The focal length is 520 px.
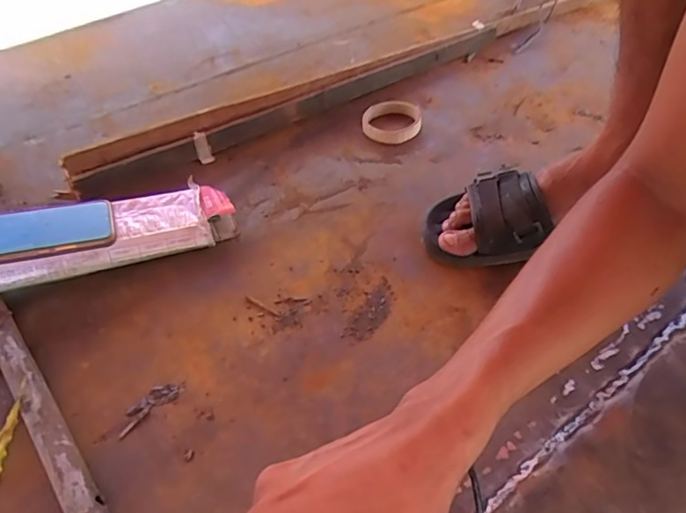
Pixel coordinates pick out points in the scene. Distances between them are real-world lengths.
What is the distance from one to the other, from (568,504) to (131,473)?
13.99 inches

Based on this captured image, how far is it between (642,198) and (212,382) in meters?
0.386

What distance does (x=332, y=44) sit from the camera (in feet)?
3.423

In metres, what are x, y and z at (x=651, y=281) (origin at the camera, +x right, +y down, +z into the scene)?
(0.192, 0.016, 0.325)

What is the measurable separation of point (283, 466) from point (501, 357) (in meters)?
0.130

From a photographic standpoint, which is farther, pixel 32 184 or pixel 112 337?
pixel 32 184

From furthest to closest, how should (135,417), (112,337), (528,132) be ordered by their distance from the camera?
(528,132), (112,337), (135,417)

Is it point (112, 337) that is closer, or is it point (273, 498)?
point (273, 498)

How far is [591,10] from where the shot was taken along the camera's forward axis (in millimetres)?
1112

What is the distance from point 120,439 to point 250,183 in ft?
1.205

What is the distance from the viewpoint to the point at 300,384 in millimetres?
490

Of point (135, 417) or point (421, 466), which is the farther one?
point (135, 417)

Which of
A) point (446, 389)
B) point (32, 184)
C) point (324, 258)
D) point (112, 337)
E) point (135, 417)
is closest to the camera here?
point (446, 389)

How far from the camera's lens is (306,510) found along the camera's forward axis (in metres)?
0.235

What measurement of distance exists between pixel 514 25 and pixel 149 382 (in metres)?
0.939

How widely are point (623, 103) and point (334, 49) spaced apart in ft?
2.164

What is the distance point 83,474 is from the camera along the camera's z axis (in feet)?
1.334

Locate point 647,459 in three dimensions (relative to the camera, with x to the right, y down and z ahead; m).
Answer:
(0.251, 0.168, 0.429)

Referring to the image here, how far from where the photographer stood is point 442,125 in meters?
0.801

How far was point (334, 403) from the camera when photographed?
0.477 m

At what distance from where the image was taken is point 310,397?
482 mm

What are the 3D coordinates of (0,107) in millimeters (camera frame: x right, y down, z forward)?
(-552, -240, 839)

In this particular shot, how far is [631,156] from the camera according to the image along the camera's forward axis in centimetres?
34.2
